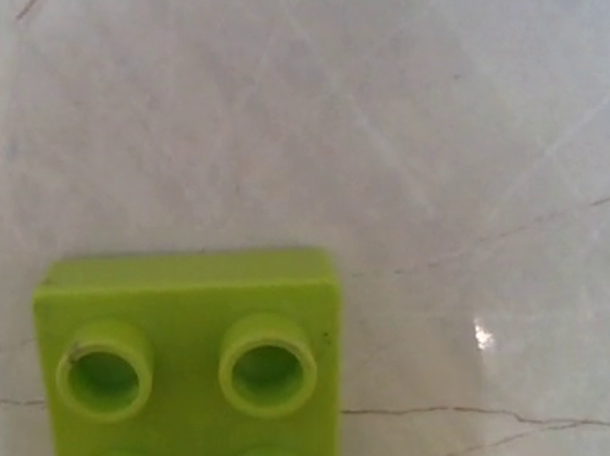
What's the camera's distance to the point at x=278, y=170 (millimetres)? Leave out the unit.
76
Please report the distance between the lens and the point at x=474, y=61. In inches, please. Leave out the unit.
2.9
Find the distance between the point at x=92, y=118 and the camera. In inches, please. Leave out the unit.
2.9
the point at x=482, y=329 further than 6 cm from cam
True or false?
true
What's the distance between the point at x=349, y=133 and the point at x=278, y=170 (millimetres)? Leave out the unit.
8
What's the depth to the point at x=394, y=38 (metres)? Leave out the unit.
0.073
